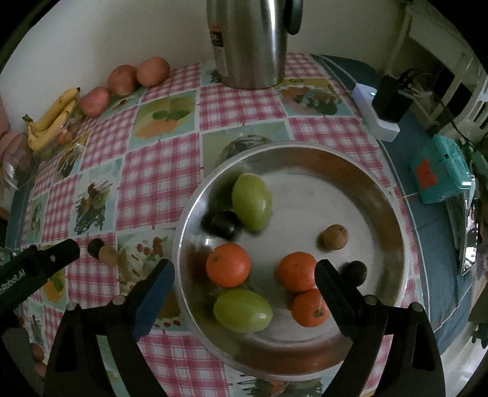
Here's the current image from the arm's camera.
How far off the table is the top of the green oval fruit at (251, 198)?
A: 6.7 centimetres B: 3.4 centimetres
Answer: B
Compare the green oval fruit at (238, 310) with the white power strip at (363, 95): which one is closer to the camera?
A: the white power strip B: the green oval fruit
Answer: B
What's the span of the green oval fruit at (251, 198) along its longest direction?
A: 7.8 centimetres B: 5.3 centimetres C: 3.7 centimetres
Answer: B
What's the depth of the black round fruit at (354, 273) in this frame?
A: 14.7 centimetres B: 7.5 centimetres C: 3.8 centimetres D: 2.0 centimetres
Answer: A
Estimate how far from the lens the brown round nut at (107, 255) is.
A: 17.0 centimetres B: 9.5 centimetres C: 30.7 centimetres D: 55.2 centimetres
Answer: A
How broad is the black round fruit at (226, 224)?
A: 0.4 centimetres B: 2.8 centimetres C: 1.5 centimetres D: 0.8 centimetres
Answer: B
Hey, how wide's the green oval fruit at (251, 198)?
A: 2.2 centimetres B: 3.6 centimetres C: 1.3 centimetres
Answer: B
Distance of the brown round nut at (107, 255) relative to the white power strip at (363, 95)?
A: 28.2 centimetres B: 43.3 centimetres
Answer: B
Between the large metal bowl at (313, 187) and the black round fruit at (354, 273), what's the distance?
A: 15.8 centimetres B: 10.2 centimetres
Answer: B
